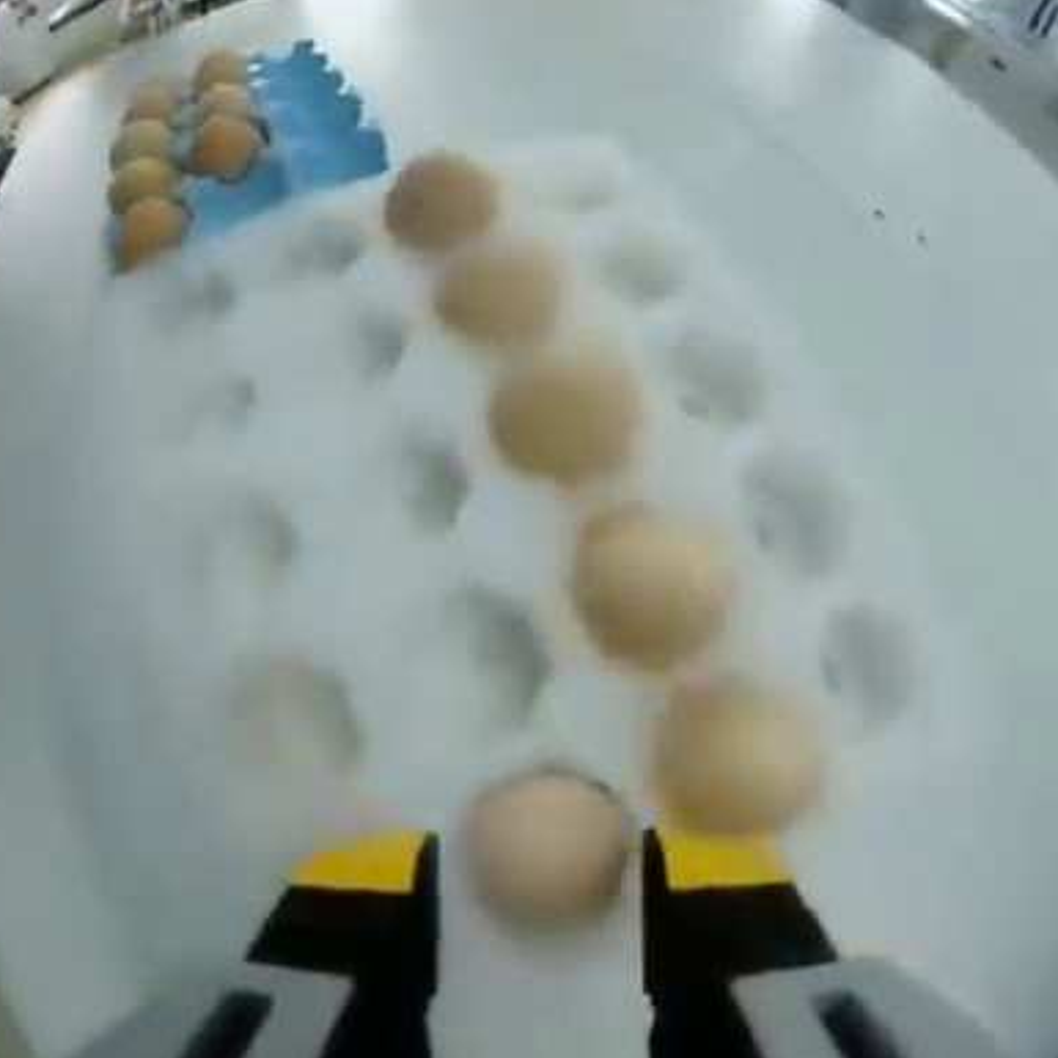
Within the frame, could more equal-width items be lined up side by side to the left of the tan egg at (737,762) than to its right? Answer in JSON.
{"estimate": "yes"}
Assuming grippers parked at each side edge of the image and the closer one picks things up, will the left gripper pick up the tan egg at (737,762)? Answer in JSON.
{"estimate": "no"}
